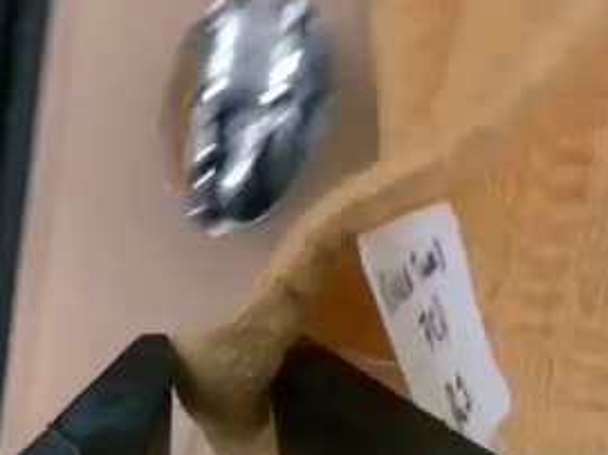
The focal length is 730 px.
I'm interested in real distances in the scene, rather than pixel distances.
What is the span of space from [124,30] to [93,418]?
0.368ft

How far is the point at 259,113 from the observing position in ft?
0.480

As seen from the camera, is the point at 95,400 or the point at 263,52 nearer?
the point at 95,400

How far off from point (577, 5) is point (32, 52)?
0.375 feet

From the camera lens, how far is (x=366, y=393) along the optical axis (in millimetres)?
85

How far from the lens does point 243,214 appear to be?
0.492ft

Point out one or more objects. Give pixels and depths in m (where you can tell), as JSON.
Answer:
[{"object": "white label", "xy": [438, 344]}, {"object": "spoon", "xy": [254, 86], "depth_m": 0.147}]

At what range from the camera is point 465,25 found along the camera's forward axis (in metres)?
0.148

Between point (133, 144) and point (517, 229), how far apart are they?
8.3cm

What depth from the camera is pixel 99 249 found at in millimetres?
169

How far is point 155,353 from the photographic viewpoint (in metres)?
0.093

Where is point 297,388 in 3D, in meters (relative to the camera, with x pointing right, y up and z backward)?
(-0.001, -0.020, -0.093)

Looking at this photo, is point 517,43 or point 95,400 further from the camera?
point 517,43

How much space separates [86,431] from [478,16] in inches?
4.46

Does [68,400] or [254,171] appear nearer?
[254,171]

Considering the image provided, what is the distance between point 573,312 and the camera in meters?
0.154

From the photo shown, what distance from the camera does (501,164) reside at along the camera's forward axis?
149mm

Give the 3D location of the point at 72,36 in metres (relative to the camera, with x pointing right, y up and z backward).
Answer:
(-0.054, 0.045, -0.162)
